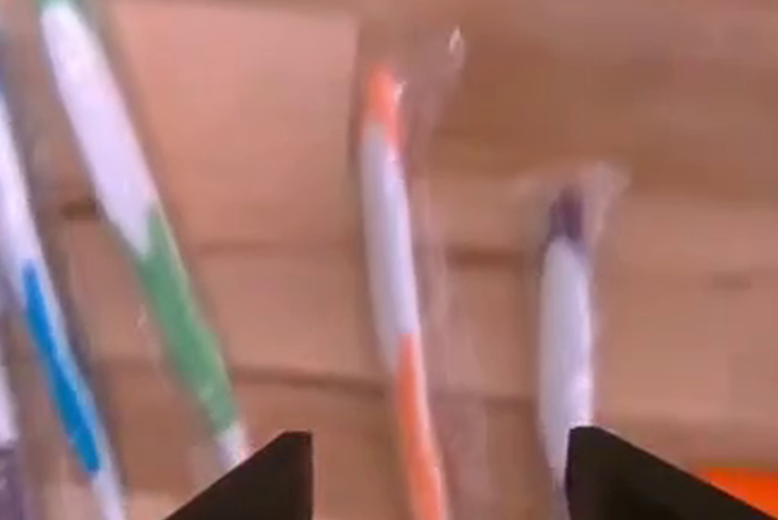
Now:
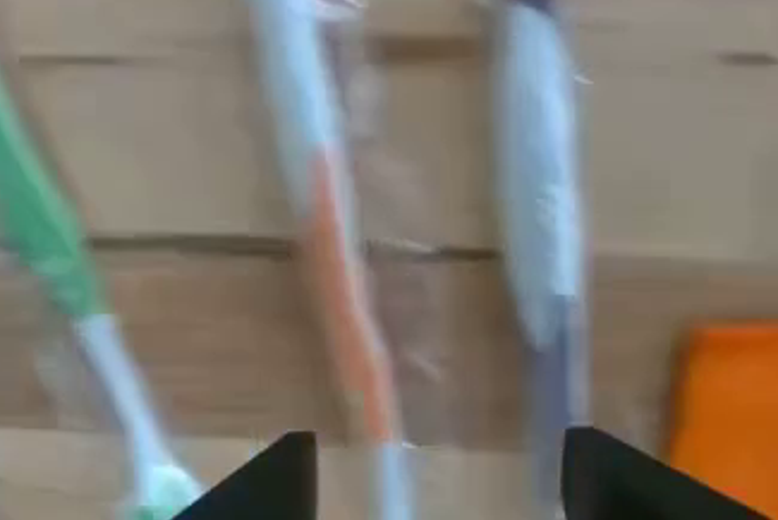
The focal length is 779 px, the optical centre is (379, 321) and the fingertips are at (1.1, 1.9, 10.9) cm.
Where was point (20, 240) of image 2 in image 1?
[186, 372]
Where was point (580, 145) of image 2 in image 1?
[599, 331]
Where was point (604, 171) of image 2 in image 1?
[621, 352]
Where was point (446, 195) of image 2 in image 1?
[498, 360]
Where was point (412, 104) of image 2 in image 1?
[478, 295]
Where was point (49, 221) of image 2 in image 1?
[206, 360]
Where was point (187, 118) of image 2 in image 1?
[313, 296]
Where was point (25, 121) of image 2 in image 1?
[196, 290]
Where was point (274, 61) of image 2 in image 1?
[378, 262]
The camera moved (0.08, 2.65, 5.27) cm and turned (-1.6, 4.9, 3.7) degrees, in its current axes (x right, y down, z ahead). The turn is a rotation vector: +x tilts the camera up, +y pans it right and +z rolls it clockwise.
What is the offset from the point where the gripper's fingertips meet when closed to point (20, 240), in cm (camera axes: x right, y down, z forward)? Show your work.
Match in image 1: (186, 372)
Lens distortion: small
Corrected for the turn = (186, 372) rotated by (1.6, -4.9, -3.7) degrees = (117, 366)
Shift in y = 366 − 240 = 126 px
Pixels from centre = 366 − 321 = 45 px
Depth = (focal length × move down − pixels from centre × move ahead) ÷ shift = (779 × 2.65 − 45 × 5.27) ÷ 126 = (2064.35 − 237.15) ÷ 126 = 1827.2 ÷ 126 = 14.5 cm
Right of the camera = (x − centre x) × depth ÷ focal length = (20 − 379) × 14.5 ÷ 779 = -6.7 cm
Down from the camera = (y − centre y) × depth ÷ focal length = (240 − 321) × 14.5 ÷ 779 = -1.5 cm
From the fingertips = (right, down, depth) − fingertips = (-6.7, -1.5, 14.5) − (1.1, 1.9, 10.9) = (-7.8, -3.4, 3.6) cm
Between the fingers? no
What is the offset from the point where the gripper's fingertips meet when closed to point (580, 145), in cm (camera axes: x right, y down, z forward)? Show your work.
Match in image 1: (599, 331)
Lens distortion: small
Corrected for the turn = (599, 331) rotated by (1.6, -4.9, -3.7) degrees = (528, 297)
Shift in y = 297 − 145 = 152 px
Pixels from centre = 297 − 321 = -24 px
Depth = (focal length × move down − pixels from centre × move ahead) ÷ shift = (779 × 2.65 − (-24) × 5.27) ÷ 152 = (2064.35 − (-126.48)) ÷ 152 = 2190.83 ÷ 152 = 14.4 cm
Right of the camera = (x − centre x) × depth ÷ focal length = (580 − 379) × 14.4 ÷ 779 = 3.7 cm
Down from the camera = (y − centre y) × depth ÷ focal length = (145 − 321) × 14.4 ÷ 779 = -3.3 cm
From the fingertips = (right, down, depth) − fingertips = (3.7, -3.3, 14.4) − (1.1, 1.9, 10.9) = (2.6, -5.2, 3.5) cm
Between the fingers? no
